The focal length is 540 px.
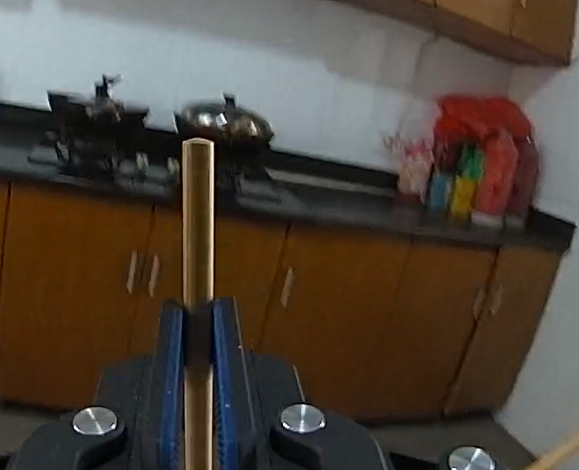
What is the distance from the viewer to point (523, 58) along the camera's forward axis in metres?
2.064

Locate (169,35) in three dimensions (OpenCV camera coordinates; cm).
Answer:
(-40.2, -68.2, 173.4)

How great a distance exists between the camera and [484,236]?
177.5 centimetres

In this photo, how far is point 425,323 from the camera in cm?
174.6

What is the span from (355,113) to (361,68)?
17.5 centimetres

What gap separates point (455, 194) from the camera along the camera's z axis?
2060mm

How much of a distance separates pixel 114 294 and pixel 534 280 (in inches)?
57.68

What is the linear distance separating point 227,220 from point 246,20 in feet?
2.702

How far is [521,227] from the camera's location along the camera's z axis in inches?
79.00

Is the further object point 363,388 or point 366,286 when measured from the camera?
point 363,388

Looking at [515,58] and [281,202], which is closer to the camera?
[281,202]

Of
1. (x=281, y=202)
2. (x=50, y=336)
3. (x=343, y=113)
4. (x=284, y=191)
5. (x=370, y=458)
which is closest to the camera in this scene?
(x=370, y=458)

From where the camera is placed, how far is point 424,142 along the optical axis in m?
2.119

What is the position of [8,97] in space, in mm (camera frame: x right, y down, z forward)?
(-938, -453, 1605)

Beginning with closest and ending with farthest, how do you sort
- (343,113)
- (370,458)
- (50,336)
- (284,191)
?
(370,458) → (50,336) → (284,191) → (343,113)

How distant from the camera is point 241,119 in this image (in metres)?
1.539

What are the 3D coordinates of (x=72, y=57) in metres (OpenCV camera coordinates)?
(-0.719, -0.593, 1.644)

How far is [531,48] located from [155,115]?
144.1cm

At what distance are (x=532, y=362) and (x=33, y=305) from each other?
5.900ft

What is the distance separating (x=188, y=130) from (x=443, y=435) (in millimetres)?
1427

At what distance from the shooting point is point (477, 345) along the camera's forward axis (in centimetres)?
186.5

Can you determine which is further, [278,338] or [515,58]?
[515,58]

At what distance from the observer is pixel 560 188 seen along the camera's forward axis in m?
1.971
